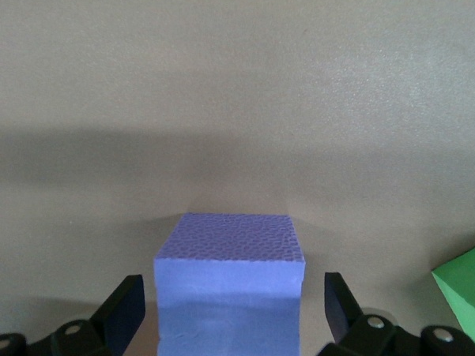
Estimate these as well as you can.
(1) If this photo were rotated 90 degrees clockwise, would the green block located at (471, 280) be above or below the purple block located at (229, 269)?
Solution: below
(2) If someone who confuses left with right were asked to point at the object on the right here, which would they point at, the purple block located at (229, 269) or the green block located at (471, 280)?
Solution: the purple block
